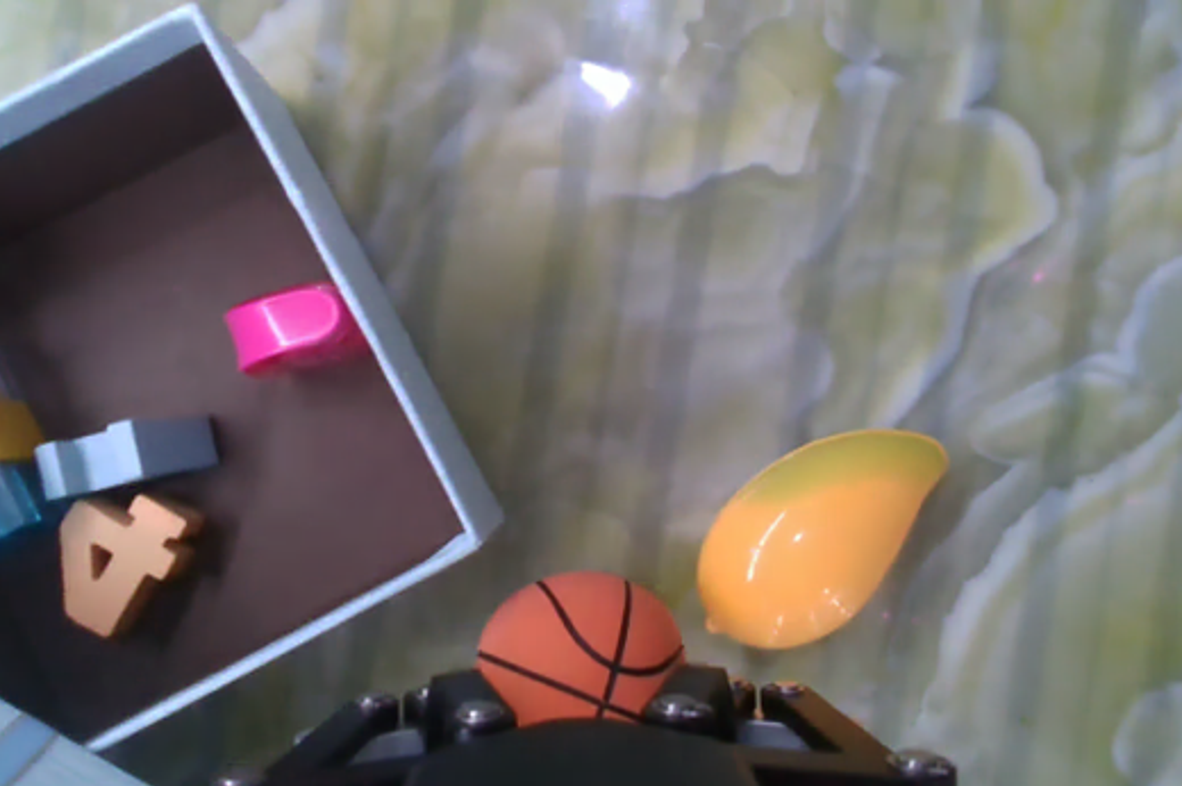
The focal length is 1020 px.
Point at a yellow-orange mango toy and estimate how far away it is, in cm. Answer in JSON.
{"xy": [814, 539], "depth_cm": 28.1}
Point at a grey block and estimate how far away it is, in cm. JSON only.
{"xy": [128, 455], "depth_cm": 27.9}
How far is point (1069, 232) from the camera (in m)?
0.32
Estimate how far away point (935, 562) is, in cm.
31.5
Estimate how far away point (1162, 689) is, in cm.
31.4
